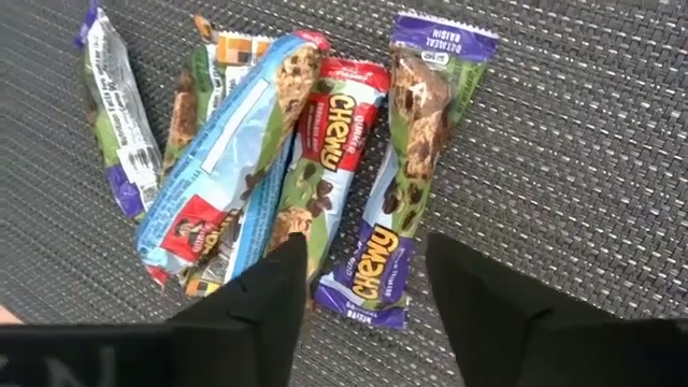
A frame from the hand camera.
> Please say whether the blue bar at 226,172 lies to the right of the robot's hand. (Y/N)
N
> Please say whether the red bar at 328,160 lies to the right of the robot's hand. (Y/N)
N
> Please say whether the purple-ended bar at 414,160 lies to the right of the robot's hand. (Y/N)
Y
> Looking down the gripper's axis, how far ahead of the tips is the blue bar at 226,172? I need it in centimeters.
The fingertips would draw even with the blue bar at 226,172 after a forward move of 4.1 centimeters.
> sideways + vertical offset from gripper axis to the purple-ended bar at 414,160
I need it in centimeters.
To line the gripper up with the purple-ended bar at 414,160 in its own frame, it should move 1.7 centimeters right and 2.0 centimeters up.
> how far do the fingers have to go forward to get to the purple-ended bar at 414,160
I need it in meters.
The remaining forward travel before the fingers are even with the purple-ended bar at 414,160 is 0.031 meters.
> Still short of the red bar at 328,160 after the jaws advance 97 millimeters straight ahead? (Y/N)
N
